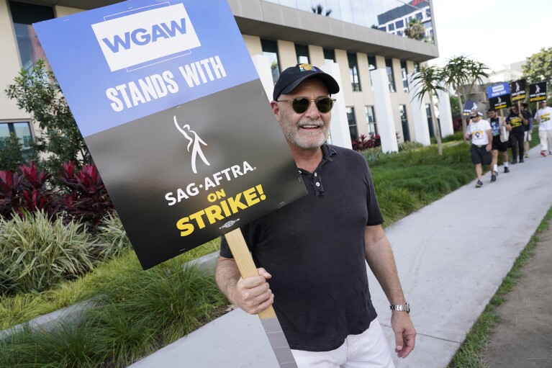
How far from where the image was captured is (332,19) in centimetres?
1877

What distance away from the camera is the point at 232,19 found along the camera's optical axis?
1377 mm

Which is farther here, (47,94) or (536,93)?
(536,93)

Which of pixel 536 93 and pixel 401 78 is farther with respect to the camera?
pixel 401 78

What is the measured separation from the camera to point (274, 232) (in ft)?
5.14

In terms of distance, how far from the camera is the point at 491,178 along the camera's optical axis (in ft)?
29.4

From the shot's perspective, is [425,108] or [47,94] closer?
[47,94]

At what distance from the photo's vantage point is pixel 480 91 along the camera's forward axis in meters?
23.8

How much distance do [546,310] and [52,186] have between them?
808 cm

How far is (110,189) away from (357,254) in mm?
1117

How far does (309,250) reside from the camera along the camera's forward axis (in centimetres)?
158

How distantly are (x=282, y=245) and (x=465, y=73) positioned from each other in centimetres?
1515

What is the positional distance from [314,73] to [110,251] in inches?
169

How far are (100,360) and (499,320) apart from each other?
11.2 feet

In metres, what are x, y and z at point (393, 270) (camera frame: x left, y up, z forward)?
(-0.64, -0.47, 1.94)

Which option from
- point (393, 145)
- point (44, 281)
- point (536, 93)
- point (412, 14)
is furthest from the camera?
point (412, 14)

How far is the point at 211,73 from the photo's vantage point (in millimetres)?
1312

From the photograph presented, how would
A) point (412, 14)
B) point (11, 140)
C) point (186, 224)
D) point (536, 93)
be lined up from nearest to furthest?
point (186, 224)
point (11, 140)
point (536, 93)
point (412, 14)

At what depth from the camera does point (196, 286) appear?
3.61 metres

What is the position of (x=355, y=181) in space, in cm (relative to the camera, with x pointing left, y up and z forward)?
(-39, 1, 175)

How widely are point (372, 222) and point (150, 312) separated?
2.38m

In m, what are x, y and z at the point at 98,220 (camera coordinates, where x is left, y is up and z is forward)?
(2.82, -0.58, 5.68)

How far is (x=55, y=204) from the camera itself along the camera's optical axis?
227 inches
